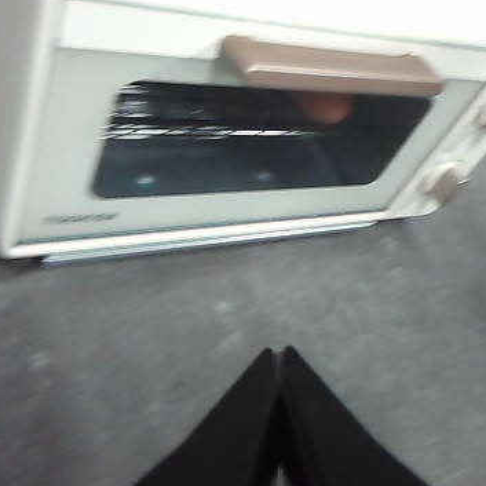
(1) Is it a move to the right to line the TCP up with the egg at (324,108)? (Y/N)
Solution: Y.
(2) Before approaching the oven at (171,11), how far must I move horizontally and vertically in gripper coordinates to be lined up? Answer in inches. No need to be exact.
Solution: You'd move 2 inches to the left and 2 inches up.
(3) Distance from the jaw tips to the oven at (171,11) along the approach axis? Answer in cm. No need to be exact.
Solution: 17 centimetres or so.
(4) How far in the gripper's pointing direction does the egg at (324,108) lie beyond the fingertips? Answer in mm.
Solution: The egg at (324,108): 276 millimetres.
